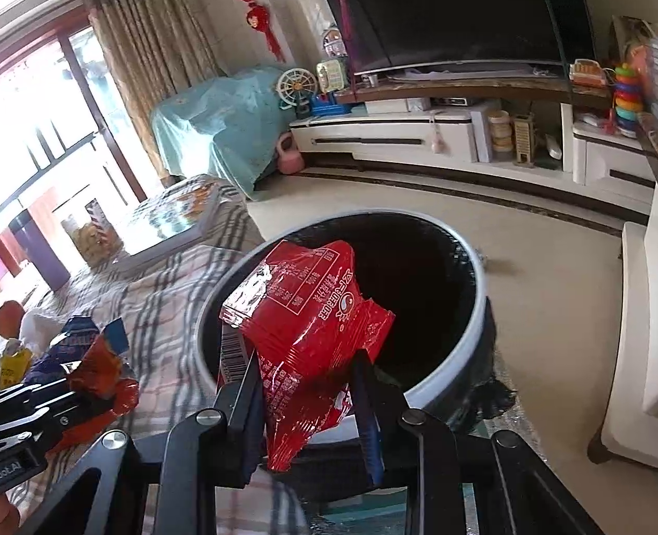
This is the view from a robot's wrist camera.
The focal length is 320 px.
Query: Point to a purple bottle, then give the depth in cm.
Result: (41, 245), 47.4 cm
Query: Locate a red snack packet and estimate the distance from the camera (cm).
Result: (306, 318), 10.2 cm
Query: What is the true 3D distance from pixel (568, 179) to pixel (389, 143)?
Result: 82.9 cm
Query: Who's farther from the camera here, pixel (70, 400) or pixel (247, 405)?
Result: Pixel (70, 400)
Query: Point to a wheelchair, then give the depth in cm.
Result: Not visible
